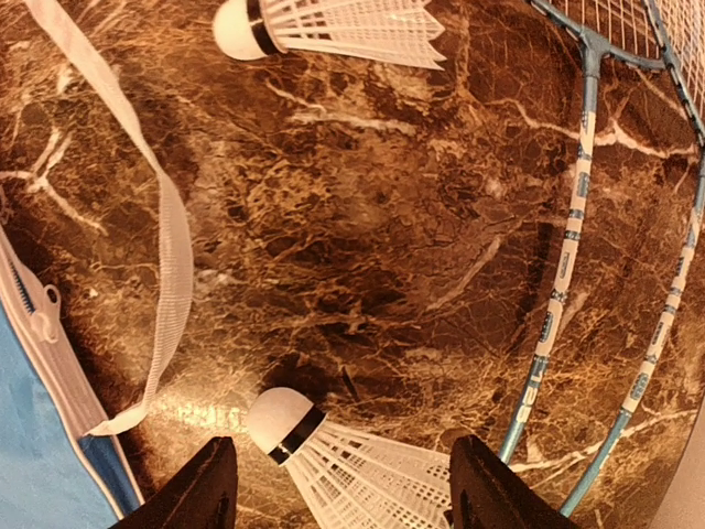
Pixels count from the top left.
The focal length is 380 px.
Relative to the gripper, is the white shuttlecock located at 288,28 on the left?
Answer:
yes
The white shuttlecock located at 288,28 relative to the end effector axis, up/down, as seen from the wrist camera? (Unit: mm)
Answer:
112 millimeters up
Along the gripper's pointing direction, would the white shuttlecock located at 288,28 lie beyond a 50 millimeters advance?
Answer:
yes
